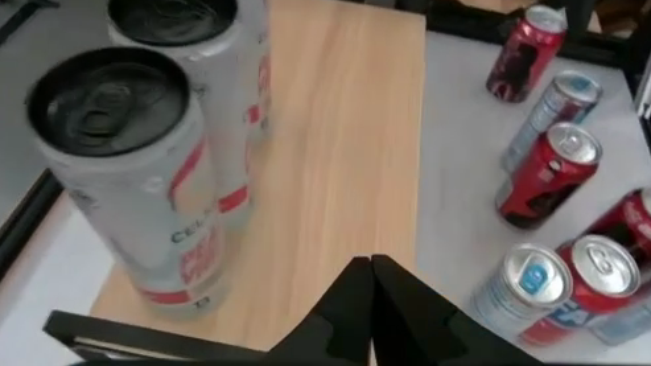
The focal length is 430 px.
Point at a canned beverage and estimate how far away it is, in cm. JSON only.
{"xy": [538, 36], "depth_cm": 54.3}
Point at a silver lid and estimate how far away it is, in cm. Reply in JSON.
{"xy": [605, 264], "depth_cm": 34.3}
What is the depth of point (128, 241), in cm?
17.6
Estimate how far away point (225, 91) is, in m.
0.193
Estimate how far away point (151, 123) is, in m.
0.140
